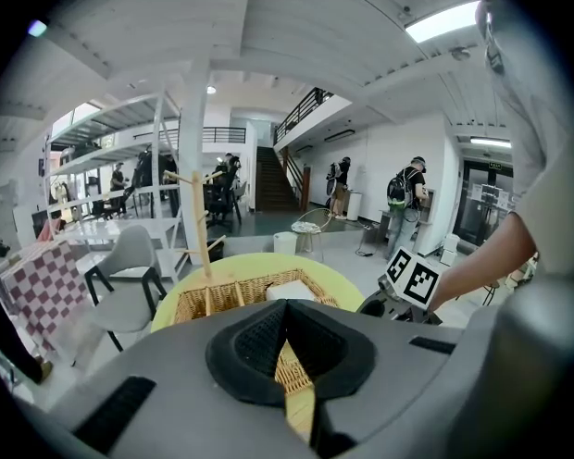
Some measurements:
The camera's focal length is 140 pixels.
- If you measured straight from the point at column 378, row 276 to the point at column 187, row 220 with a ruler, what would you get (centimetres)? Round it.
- Roughly 249 centimetres
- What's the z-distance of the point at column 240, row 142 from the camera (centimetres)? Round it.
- Roughly 552 centimetres
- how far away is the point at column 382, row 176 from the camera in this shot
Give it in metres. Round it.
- Roughly 2.68 metres
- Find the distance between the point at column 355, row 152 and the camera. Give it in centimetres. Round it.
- Roughly 323 centimetres
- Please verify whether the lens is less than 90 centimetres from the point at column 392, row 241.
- No
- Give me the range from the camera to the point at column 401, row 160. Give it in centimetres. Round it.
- Roughly 221 centimetres
